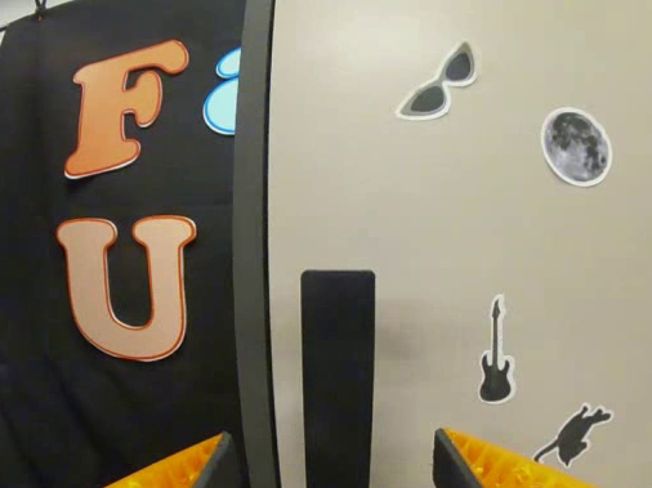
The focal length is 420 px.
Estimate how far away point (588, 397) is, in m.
0.19
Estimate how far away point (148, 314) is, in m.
0.74
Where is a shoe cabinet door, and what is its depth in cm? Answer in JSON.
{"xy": [510, 260], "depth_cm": 18.5}
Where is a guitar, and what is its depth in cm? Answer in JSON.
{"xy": [495, 352], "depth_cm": 18.8}
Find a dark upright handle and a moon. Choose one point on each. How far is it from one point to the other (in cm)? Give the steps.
Dark upright handle: at (338, 393), depth ≈ 17.4 cm
Moon: at (575, 146), depth ≈ 18.2 cm
Gap across the image ≈ 18.0 cm
Depth gap = 18.2 - 17.4 = 0.8 cm
Straight-line distance = √(gap across the image² + depth gap²) = √(18.0² + 0.8²) = 18.0 cm
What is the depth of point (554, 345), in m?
0.19
